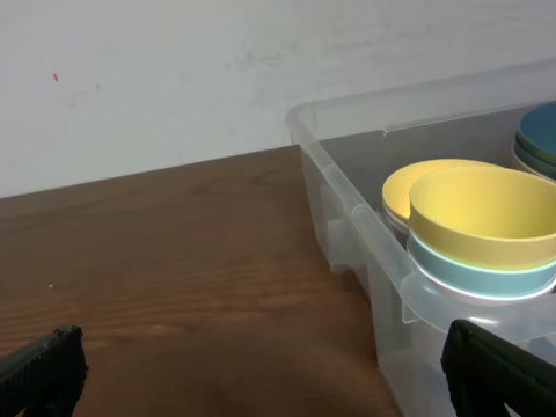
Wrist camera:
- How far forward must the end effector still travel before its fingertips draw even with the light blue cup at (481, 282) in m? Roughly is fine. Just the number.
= 0.08
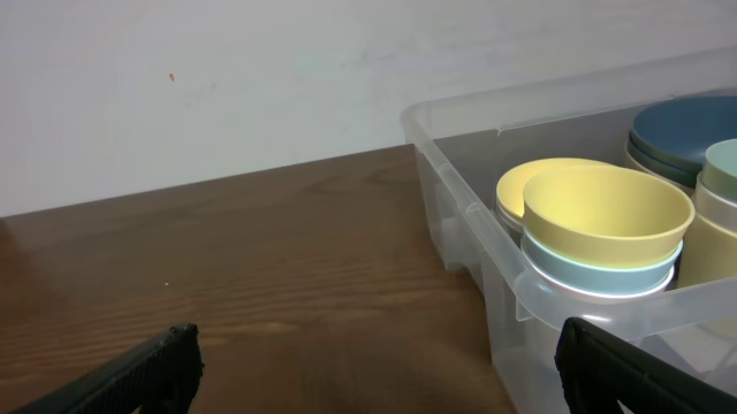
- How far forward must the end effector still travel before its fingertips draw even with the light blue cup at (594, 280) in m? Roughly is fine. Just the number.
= 0.08
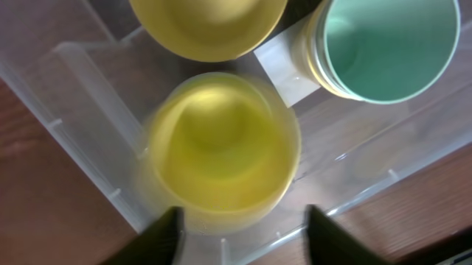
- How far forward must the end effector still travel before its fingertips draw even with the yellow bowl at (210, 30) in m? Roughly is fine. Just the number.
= 0.17
